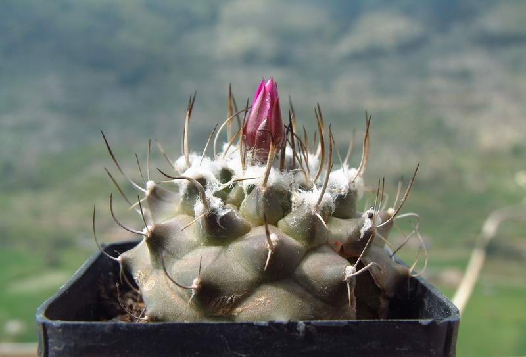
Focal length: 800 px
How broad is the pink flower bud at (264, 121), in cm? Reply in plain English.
Somewhere near 0.6 cm.
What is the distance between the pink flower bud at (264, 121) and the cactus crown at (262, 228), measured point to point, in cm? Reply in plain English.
Roughly 1.9 cm in a straight line.
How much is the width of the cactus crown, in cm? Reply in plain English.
Probably around 4.8 cm.
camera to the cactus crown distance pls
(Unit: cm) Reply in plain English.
Roughly 11.9 cm.
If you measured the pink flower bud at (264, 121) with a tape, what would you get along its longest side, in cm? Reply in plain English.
around 1.3 cm
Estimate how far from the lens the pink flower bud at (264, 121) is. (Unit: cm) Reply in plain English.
It's about 12.9 cm away.
